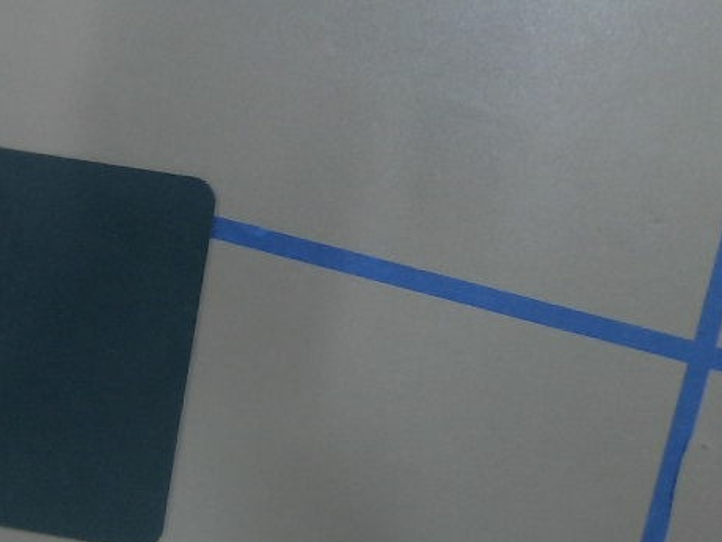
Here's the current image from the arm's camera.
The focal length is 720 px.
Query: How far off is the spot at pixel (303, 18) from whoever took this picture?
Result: The camera sees the spot at pixel (303, 18) at a depth of 319 mm.
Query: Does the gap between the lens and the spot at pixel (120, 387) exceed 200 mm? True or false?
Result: True
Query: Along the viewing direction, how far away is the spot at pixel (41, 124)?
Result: Looking through the camera, the spot at pixel (41, 124) is about 315 mm away.
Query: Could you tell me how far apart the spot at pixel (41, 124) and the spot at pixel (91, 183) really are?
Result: The real-world distance between the spot at pixel (41, 124) and the spot at pixel (91, 183) is approximately 35 mm.
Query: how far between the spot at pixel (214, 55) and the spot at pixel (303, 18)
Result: The spot at pixel (214, 55) and the spot at pixel (303, 18) are 43 mm apart.
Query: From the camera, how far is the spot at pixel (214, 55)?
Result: From the lens, the spot at pixel (214, 55) is about 318 mm away.
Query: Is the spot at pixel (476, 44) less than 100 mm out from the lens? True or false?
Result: False
